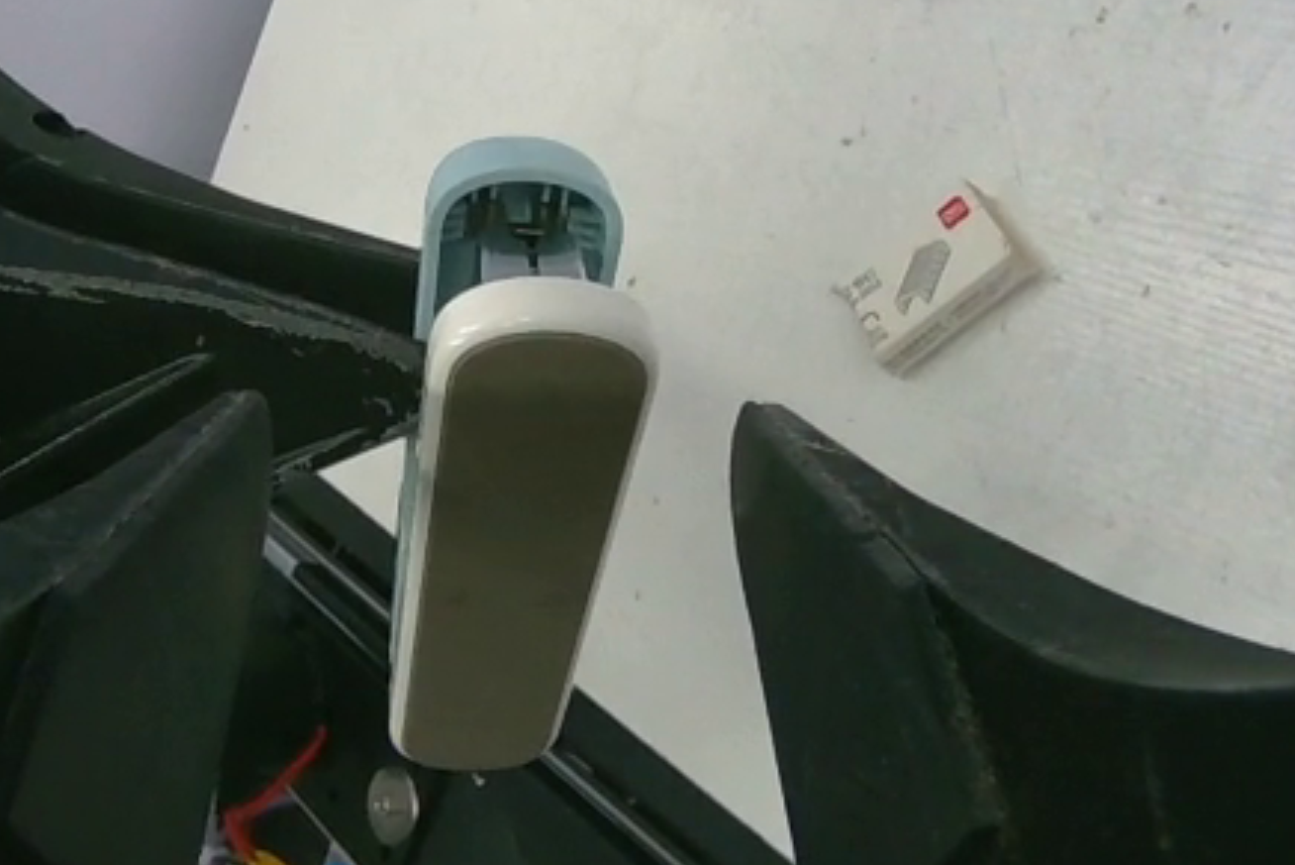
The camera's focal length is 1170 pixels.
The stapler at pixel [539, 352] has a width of 3.0 centimetres.
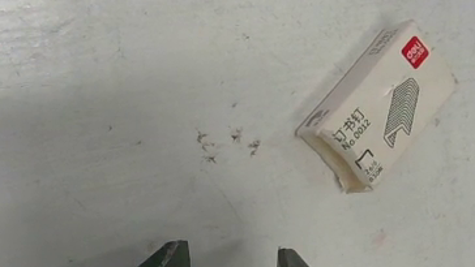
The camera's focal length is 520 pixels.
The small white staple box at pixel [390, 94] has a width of 3.1 centimetres.
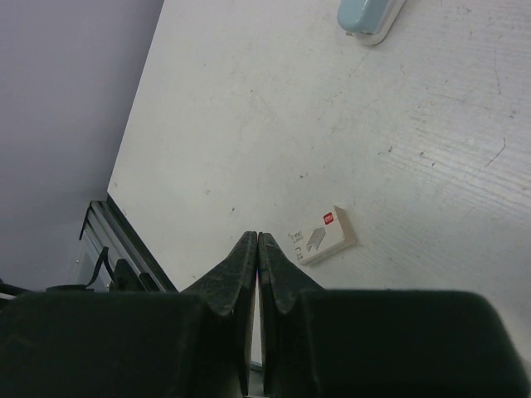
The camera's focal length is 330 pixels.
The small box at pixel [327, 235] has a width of 3.1 centimetres.
